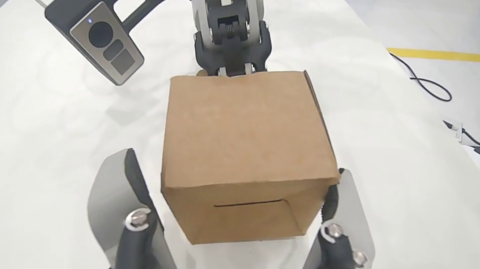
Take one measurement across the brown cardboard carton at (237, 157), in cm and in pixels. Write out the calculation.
True span ≈ 7.6 cm
Endpoints: (163, 161), (333, 153)
Span in pixels = √((333 - 163)² + (161 - 153)²) = 170 px
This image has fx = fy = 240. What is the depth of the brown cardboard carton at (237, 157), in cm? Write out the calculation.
Distance from the camera = focal length × true span / span in pixels = 240 × 7.6 / 170 = 10.7 cm
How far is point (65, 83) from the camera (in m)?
0.254
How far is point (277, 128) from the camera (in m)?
0.118
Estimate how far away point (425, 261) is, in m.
0.174
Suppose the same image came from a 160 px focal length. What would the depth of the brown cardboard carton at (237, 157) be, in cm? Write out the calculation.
Distance from the camera = focal length × true span / span in pixels = 160 × 7.6 / 170 = 7.2 cm
